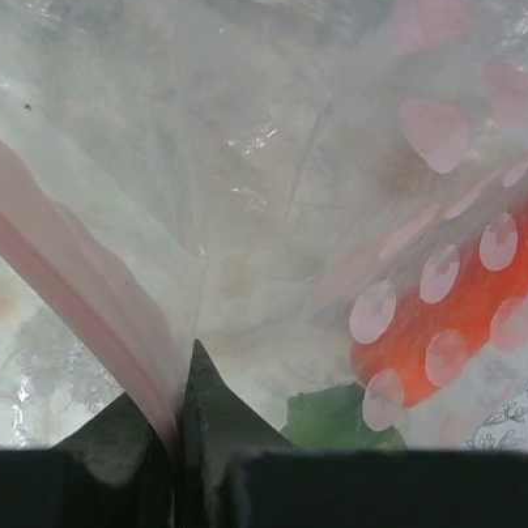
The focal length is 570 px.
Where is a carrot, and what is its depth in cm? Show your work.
Pixel: (433, 336)
Opposite edges: (468, 242), (524, 297)
Size in the image = √((524 - 468)² + (297 - 242)²) = 78 px
Real size ≈ 4.2 cm
Distance from the camera = focal length × real size / size in the image = 570 × 4.2 / 78 = 30.7 cm
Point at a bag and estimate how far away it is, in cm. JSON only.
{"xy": [276, 162], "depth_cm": 29.9}
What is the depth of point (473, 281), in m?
0.289
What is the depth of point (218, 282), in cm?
32.0
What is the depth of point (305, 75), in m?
0.285
